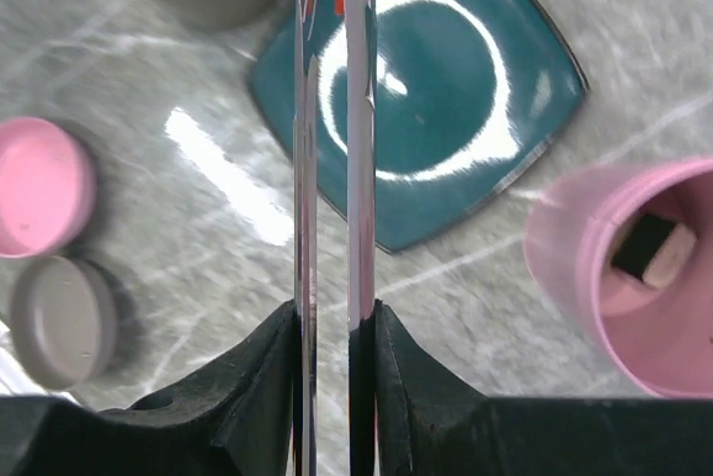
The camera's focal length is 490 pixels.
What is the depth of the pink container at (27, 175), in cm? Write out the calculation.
Actual size ≈ 11.0 cm
Opposite edges: (27, 117), (27, 255)
Size in the image = 255 − 117 = 138 px
Depth = focal length × actual size ÷ size in the image = 490 × 11.0 ÷ 138 = 39.1 cm
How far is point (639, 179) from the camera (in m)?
0.20
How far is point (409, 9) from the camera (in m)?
0.32
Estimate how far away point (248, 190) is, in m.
0.38
